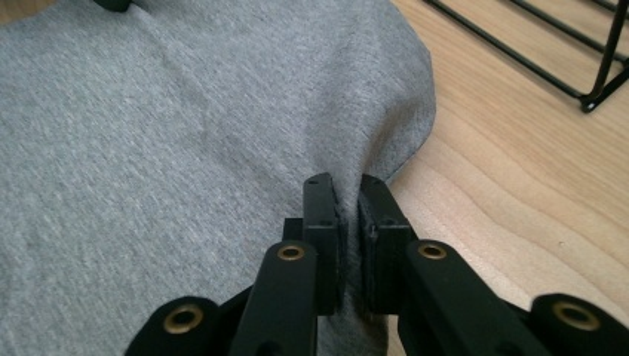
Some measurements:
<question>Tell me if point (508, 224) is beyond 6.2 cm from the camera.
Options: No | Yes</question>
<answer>Yes</answer>
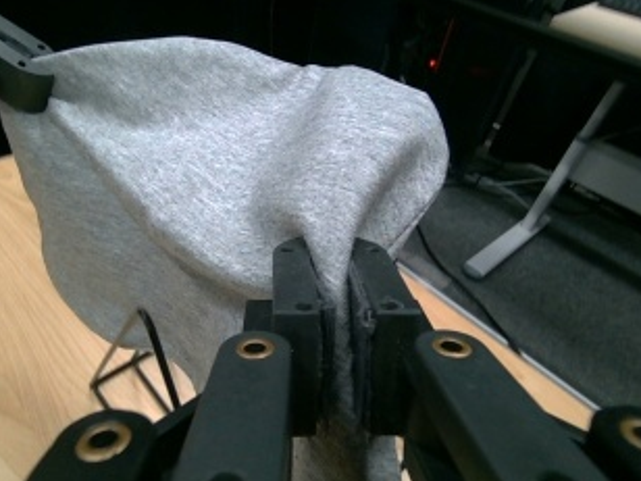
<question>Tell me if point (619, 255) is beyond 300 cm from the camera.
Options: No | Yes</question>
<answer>No</answer>
